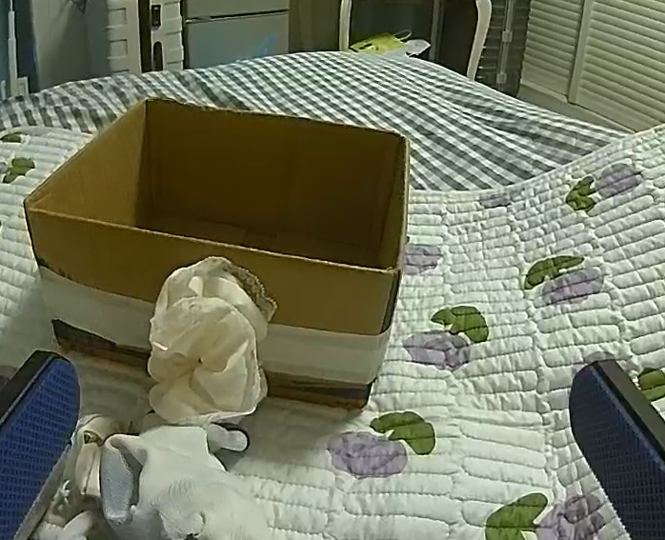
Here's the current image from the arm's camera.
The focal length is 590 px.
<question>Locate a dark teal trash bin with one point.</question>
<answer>not in this picture</answer>
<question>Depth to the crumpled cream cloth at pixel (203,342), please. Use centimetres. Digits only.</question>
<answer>28.2</answer>
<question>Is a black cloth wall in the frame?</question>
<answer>no</answer>
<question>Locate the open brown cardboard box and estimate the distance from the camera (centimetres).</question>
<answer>(225,207), 48.3 centimeters</answer>
